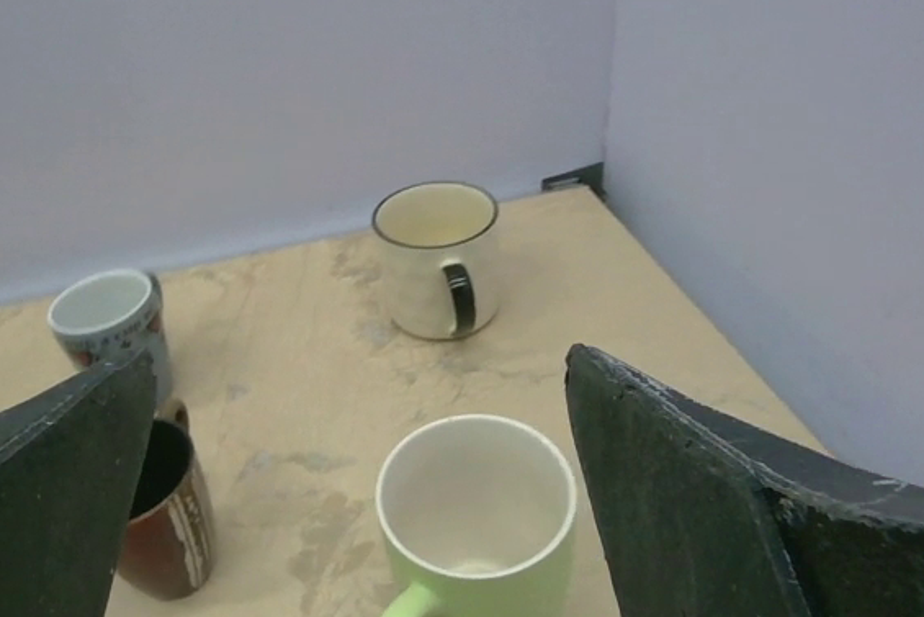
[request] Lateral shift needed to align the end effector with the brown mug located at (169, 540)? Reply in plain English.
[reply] Estimate: 3.6 inches to the left.
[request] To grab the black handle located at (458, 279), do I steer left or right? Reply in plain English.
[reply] Confirmed: right.
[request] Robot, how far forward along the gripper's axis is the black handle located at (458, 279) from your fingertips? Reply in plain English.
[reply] Looks like 8.8 inches.
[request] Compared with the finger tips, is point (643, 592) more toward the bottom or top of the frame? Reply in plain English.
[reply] Point (643, 592) is closer to the bottom edge than the finger tips.
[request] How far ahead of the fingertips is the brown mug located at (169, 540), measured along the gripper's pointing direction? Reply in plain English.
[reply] Looks like 2.3 inches.
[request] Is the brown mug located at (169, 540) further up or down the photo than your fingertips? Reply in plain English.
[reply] The brown mug located at (169, 540) is further down in the photo.
